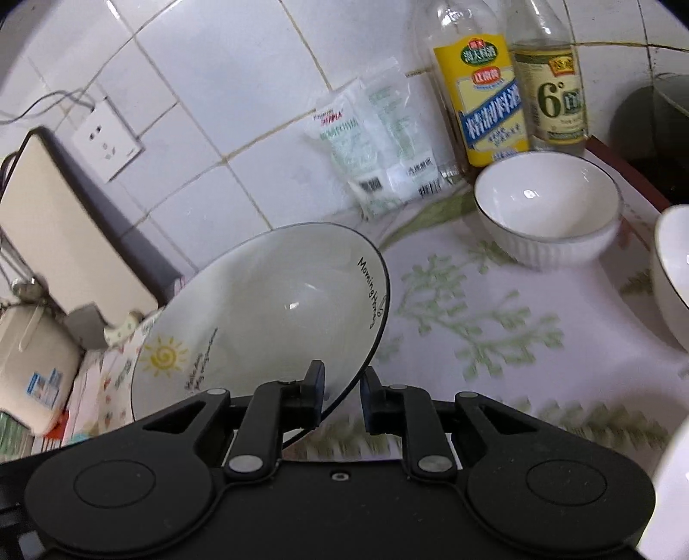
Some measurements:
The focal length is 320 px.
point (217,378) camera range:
0.210 m
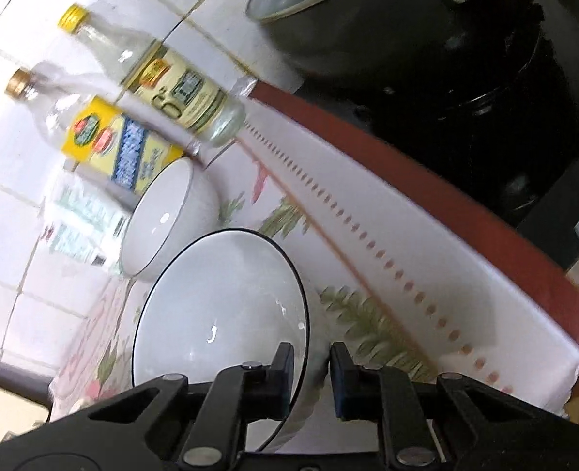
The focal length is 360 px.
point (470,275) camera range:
0.165 m
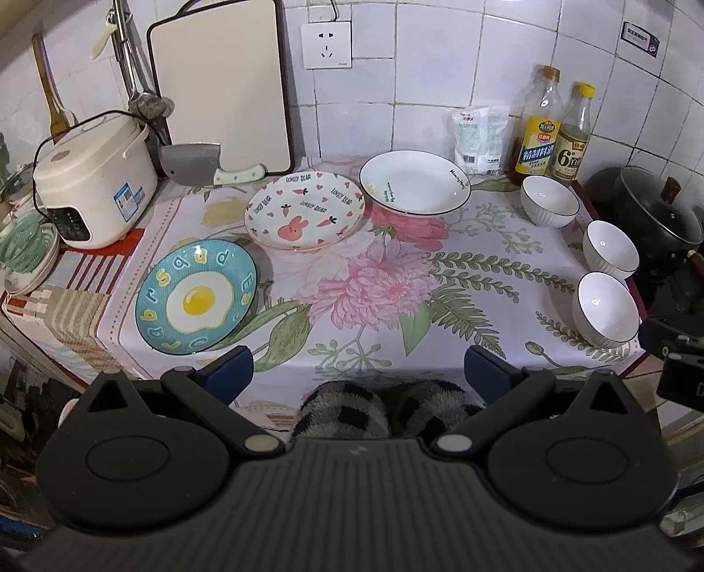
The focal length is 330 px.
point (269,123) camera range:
0.576 m
